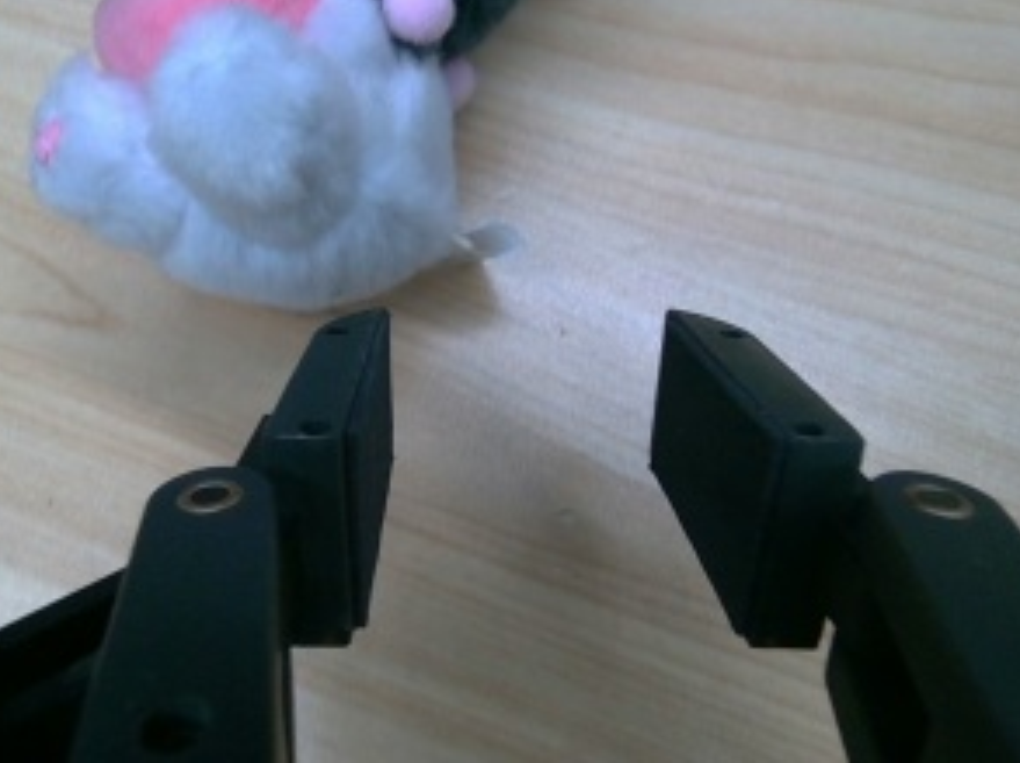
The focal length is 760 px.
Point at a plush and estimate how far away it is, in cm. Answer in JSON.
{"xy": [245, 127], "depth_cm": 8.2}
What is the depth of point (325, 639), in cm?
7.7
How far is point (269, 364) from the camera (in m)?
0.131
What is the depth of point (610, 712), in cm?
11.7
